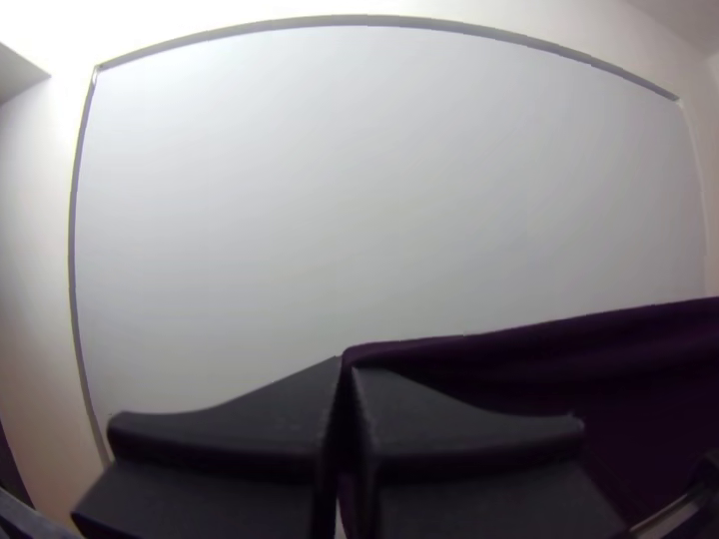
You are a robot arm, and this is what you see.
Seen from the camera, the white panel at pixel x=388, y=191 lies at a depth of twenty-six inches.
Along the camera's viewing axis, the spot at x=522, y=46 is twenty-six inches out.
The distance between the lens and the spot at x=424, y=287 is twenty-six inches.
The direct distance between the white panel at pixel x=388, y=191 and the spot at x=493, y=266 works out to ten inches.
